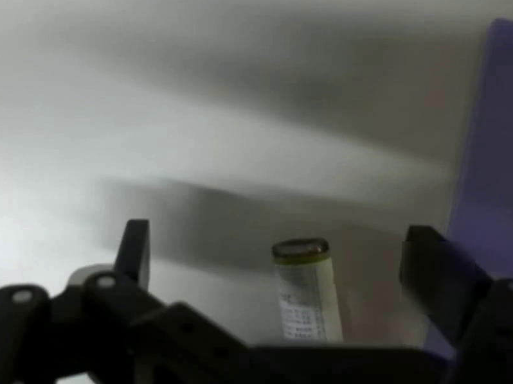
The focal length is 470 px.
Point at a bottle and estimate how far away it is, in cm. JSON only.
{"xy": [308, 302], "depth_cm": 19.6}
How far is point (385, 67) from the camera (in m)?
0.216
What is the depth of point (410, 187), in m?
0.218
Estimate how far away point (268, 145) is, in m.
0.213
